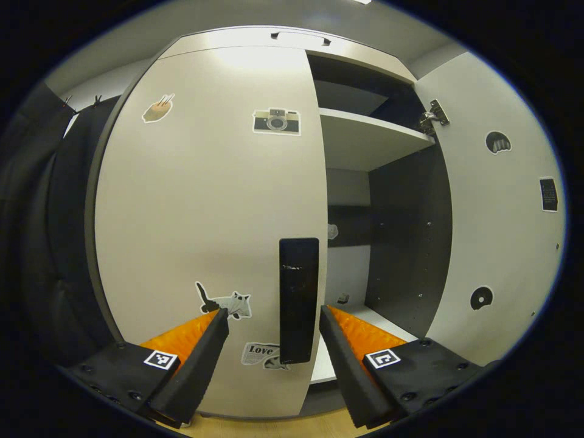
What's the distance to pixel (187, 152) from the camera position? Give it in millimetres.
158 mm

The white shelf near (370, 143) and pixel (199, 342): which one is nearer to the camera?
pixel (199, 342)

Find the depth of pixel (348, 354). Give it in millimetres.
75 mm

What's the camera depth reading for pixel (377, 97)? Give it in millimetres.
368 mm

